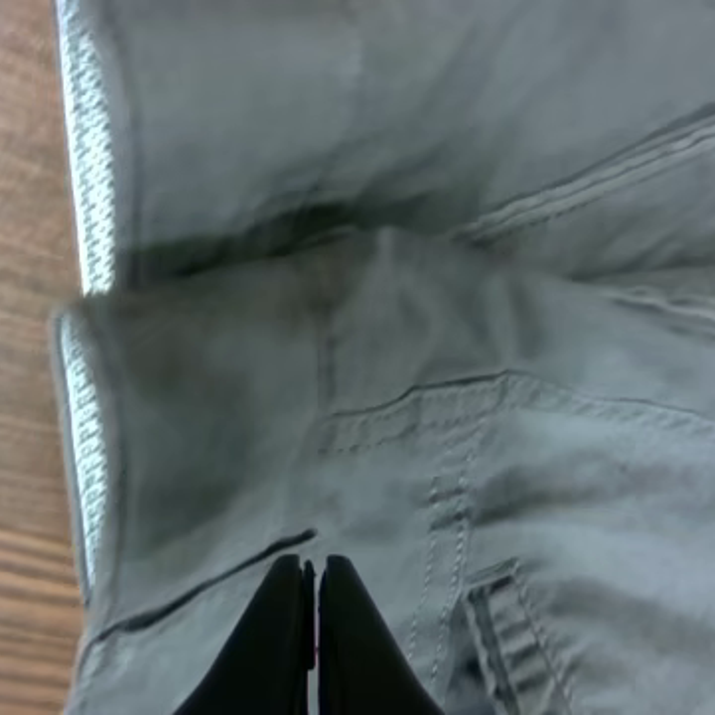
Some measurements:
Distance from the claw tips to the grey cloth at (567, 376) is estimated at 10.2 cm.
